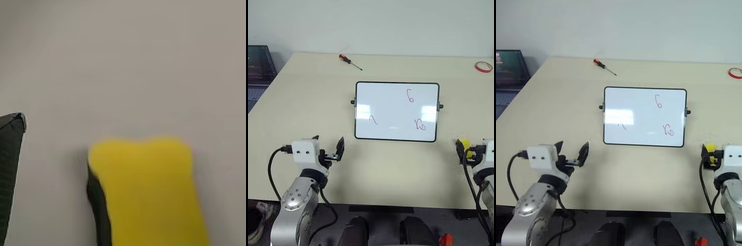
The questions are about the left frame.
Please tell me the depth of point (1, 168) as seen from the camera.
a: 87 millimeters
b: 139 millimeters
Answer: a
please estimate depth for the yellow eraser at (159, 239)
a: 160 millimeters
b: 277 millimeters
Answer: a
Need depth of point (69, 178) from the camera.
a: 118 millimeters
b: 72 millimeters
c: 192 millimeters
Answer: c
